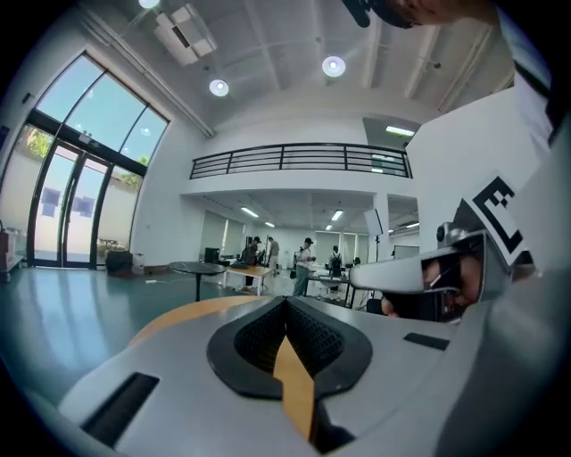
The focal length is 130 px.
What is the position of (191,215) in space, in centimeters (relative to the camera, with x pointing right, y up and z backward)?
(-299.8, 62.0, -389.1)

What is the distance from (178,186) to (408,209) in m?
6.709

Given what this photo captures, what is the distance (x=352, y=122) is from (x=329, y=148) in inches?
48.06

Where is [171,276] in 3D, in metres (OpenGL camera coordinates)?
(-2.890, -1.078, -2.836)

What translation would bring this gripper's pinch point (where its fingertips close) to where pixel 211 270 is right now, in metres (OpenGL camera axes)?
(-0.919, -0.408, -1.465)

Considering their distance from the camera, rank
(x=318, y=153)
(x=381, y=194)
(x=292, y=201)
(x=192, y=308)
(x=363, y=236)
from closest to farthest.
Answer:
(x=192, y=308) → (x=381, y=194) → (x=318, y=153) → (x=292, y=201) → (x=363, y=236)

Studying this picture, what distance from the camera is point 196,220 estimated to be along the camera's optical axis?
4.137m

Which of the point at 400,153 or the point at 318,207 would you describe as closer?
the point at 400,153

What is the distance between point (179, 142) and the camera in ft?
9.717

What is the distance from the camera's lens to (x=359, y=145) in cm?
250.9

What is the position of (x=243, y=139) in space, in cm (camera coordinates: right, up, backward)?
(-115.6, 271.2, -331.9)

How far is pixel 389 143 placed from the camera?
11.519 ft

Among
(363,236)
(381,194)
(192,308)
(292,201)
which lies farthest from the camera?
(363,236)

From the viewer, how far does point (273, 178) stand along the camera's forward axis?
2.707 metres

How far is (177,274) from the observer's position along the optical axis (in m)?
3.140

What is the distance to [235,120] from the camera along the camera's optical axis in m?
3.401

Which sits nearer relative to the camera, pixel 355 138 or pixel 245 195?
pixel 355 138

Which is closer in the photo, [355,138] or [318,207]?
[355,138]

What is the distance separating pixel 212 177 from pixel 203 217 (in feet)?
6.113

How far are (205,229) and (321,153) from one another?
446.9cm

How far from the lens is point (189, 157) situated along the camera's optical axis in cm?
341.6

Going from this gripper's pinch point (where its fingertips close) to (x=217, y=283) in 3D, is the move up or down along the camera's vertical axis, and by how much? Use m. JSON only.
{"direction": "down", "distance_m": 1.265}

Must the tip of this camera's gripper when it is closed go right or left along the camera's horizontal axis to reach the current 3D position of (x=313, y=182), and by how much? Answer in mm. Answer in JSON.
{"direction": "right", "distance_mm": 575}

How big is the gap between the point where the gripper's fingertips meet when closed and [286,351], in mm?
442

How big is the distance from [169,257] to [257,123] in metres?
4.657

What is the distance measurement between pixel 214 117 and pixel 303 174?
4.136m

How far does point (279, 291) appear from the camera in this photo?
3804mm
